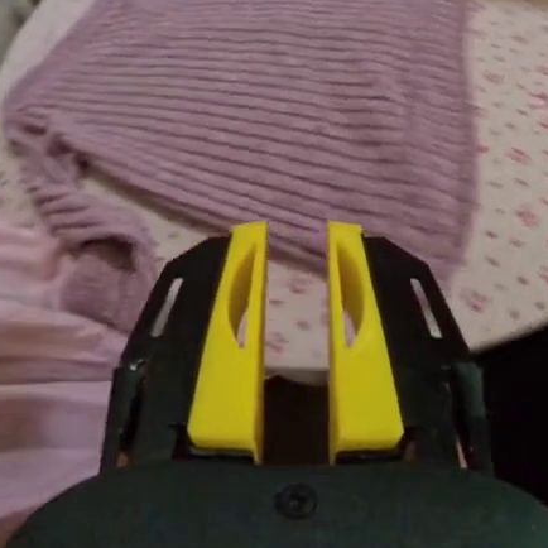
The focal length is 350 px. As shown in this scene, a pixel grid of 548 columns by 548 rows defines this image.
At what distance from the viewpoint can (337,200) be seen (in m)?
0.27

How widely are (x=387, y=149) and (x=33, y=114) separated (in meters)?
0.49

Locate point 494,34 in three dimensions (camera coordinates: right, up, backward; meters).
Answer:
(0.240, 0.253, -0.279)

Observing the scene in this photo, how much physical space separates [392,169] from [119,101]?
0.32 meters

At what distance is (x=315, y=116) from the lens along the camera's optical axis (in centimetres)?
29.6

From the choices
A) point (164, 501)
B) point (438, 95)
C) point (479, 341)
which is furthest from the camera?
point (438, 95)

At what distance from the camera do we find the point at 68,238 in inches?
12.68

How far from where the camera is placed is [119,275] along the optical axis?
0.967 feet

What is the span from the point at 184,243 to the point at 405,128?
0.711ft

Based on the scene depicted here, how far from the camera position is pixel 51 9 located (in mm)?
555

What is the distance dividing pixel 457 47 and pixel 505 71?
5.7cm

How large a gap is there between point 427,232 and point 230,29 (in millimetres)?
328

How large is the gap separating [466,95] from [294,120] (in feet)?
0.54

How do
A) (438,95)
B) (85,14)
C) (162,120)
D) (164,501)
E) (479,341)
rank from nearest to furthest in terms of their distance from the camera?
1. (164,501)
2. (479,341)
3. (438,95)
4. (162,120)
5. (85,14)

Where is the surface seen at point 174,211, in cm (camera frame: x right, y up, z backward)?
(-9.1, 5.5, -31.1)

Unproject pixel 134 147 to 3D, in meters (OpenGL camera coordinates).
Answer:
(-0.148, 0.129, -0.340)

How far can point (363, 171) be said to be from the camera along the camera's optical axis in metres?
0.28

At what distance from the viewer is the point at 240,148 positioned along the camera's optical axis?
0.31m

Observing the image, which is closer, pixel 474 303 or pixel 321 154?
pixel 474 303

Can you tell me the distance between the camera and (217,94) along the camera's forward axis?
1.089 ft

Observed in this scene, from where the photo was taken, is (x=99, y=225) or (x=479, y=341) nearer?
(x=479, y=341)

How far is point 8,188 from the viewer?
39.5 cm

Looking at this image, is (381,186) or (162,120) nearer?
(381,186)
